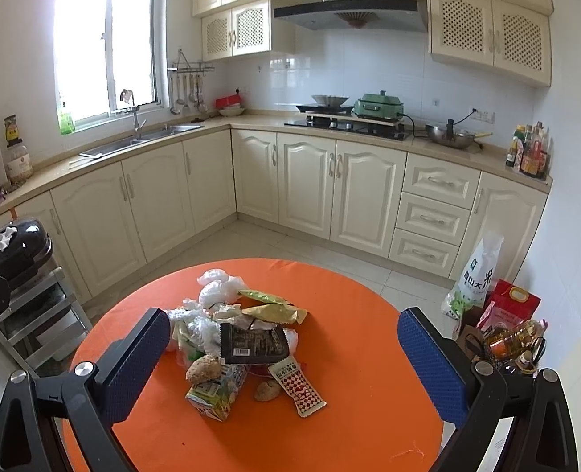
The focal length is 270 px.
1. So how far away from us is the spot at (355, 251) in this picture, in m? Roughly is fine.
1.65 m
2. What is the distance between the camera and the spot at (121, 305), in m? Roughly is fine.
0.42 m
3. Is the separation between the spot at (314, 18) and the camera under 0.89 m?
no
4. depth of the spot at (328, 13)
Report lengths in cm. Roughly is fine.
114 cm
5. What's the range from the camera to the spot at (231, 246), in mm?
1792 mm
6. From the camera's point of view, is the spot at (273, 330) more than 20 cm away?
yes
